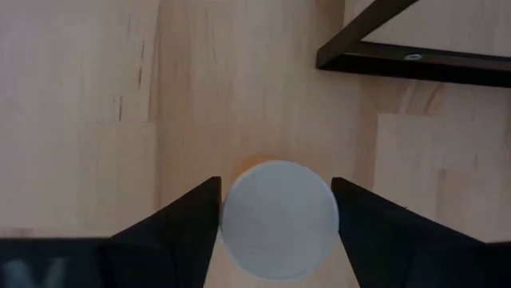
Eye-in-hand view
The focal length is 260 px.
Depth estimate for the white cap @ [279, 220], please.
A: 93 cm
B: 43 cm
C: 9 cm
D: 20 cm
C: 9 cm

